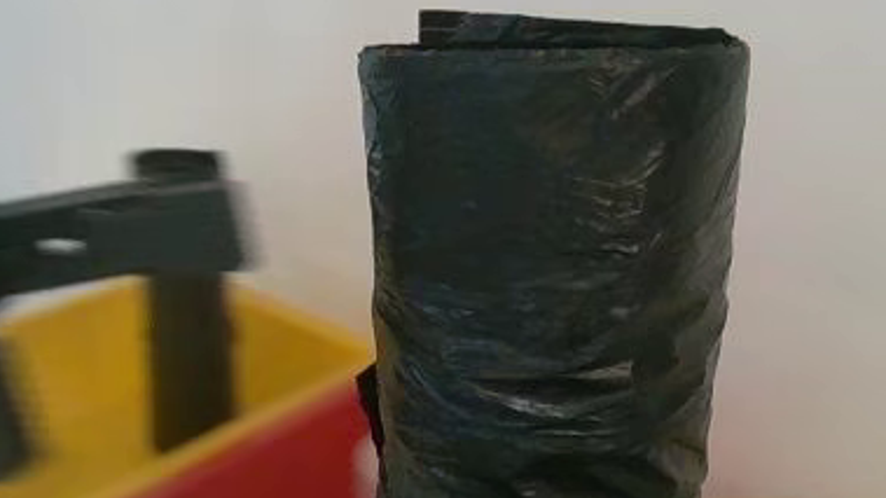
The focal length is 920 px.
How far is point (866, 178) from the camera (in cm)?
35.0
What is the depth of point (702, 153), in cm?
10.2
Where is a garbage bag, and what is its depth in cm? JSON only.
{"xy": [552, 160], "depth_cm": 9.7}
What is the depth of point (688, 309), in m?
0.111
